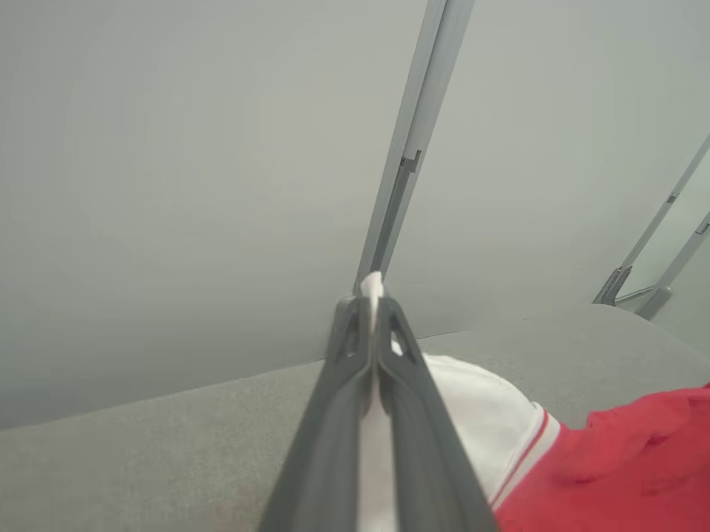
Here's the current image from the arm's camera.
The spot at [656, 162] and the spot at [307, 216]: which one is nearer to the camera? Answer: The spot at [307, 216]
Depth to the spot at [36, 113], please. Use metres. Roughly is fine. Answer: ~0.32 m
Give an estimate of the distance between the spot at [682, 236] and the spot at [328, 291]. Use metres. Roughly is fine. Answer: ~1.09 m
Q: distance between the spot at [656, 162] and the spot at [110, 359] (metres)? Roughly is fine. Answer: ~1.24 m
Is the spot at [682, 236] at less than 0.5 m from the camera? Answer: No
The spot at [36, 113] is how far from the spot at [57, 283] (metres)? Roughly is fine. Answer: ~0.18 m
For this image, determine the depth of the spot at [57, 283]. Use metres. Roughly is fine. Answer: ~0.40 m
